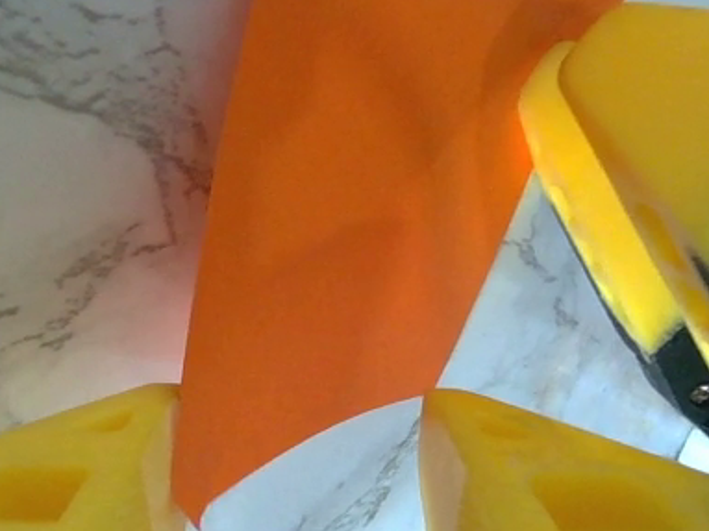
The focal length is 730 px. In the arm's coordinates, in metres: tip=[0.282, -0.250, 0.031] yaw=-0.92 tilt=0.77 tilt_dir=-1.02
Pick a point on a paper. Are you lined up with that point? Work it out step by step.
Paper: at (432, 36)
Where the gripper would land, going straight down: (210, 343)
Error right in the image ≈ 0.044 m
Error up in the image ≈ 0.037 m
Image right, in the arm's axes = (cos(yaw), sin(yaw)) = (cos(-0.92), sin(-0.92)) = (0.606, -0.796)
Image up, in the arm's axes = (-sin(yaw), cos(yaw)) = (0.796, 0.606)
Move = error right × image right + error up × image up = 0.044 × (0.606, -0.796) + 0.037 × (0.796, 0.606) = (0.056, -0.013) m
Target = tip + move = (0.282, -0.250) + (0.056, -0.013) = (0.338, -0.263) m
Length of the move = √(0.056² + (-0.013)²) = 0.057 m
Lined up (within 0.02 m)? 0.057 ≥ 0.02, so no
